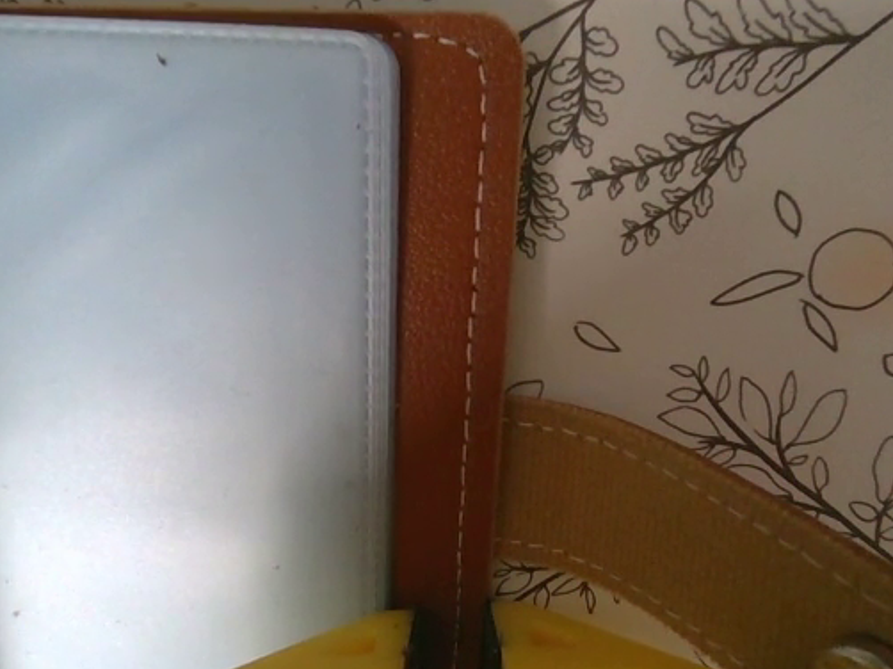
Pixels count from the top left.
Lining my fingers up with the strap at 705,559 takes a sideways move of 0.028 metres right.
Going by the hand-eye camera, the hand must shift toward the strap at 705,559 up.
